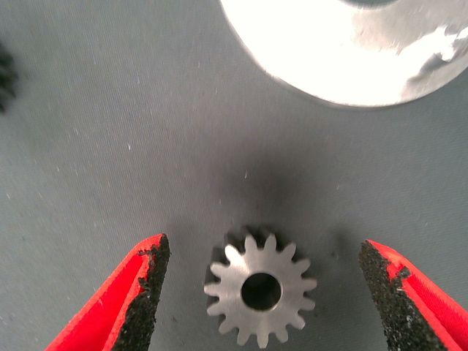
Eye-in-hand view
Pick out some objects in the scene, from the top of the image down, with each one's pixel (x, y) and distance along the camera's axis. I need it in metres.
- shiny metal ring: [341, 52]; 0.126 m
- small metal gear: [260, 292]; 0.111 m

